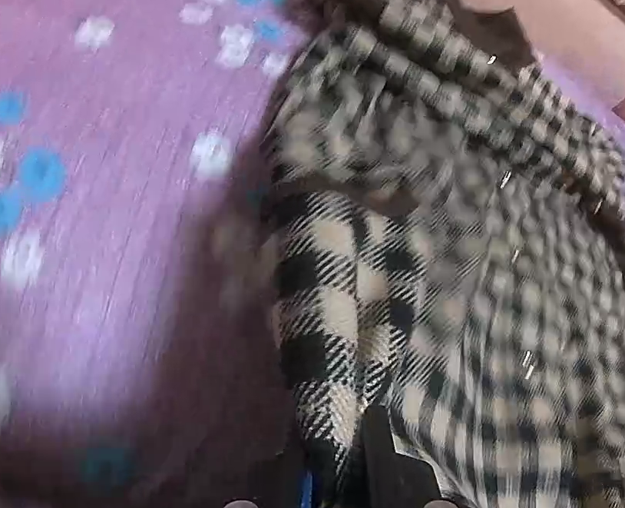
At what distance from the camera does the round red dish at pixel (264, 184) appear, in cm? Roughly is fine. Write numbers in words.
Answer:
can't see any round red dish
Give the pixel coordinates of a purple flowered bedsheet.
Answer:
(38, 261)
